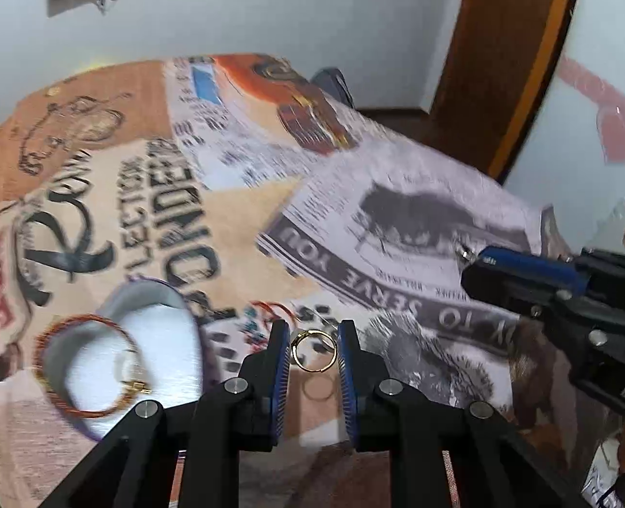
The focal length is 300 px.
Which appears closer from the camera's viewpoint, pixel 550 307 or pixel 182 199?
pixel 550 307

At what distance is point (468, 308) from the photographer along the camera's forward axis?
0.19 m

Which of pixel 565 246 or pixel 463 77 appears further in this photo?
pixel 463 77

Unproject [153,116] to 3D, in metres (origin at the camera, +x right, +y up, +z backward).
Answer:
(-0.284, 0.245, -0.435)

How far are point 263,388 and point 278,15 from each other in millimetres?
1558

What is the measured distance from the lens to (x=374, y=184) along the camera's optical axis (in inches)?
11.46

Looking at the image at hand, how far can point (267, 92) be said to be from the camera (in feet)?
1.80

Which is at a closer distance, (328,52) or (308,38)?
(308,38)

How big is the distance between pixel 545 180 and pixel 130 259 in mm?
1212

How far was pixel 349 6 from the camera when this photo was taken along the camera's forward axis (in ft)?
3.82

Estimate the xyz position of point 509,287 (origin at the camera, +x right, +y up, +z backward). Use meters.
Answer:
(0.085, -0.014, -0.108)

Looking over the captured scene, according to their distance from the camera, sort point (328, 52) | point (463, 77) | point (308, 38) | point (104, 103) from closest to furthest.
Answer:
point (104, 103) < point (308, 38) < point (328, 52) < point (463, 77)

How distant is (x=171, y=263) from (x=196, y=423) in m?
0.15

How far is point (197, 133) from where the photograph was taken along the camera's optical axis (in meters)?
0.41

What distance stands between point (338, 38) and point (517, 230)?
1.58 meters

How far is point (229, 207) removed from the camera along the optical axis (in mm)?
229

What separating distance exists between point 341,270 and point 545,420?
19.6cm

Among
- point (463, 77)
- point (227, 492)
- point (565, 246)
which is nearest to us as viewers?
point (227, 492)

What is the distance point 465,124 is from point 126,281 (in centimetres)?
209.1

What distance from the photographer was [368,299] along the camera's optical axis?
0.22m

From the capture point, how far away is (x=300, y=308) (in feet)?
0.66

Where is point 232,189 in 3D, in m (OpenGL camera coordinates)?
(-0.068, 0.055, -0.243)

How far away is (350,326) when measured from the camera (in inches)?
4.60
